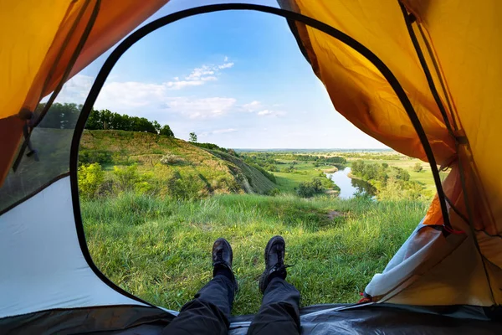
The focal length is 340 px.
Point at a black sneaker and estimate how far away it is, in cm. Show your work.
Position in the image: (274, 261)
Edge pixels: (263, 292), (280, 236)
Size in pixels = √((280 - 263)² + (292 - 236)²) = 59 px
Actual size ≈ 26.0 cm
Depth = focal length × actual size / size in pixels = 340 × 26.0 / 59 = 149.8 cm
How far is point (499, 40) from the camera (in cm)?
107.7
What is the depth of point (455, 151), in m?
1.219
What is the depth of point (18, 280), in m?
1.177
